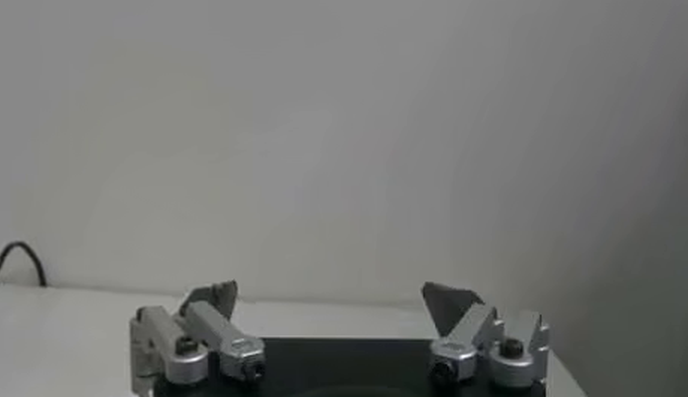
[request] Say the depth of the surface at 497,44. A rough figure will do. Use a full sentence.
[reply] The surface at 497,44 has a depth from the camera of 54 cm.
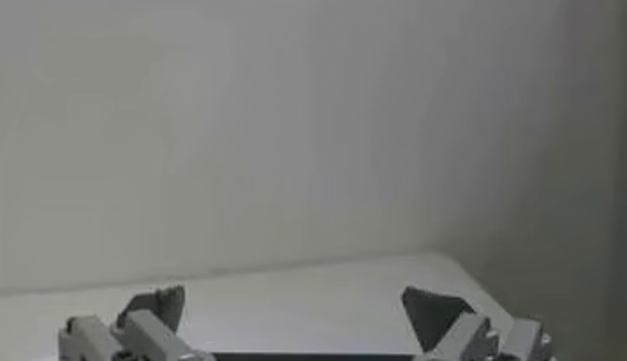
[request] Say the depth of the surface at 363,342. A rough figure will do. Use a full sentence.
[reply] The surface at 363,342 has a depth from the camera of 49 cm.
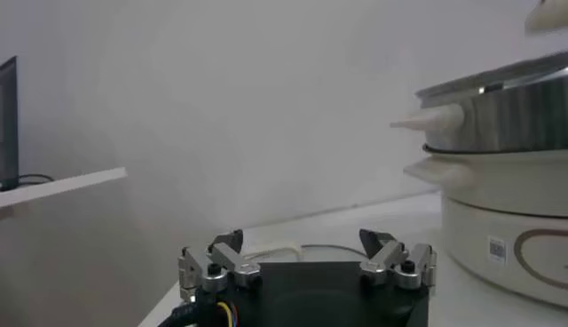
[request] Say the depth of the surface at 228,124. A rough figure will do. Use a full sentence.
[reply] The surface at 228,124 has a depth from the camera of 71 cm.
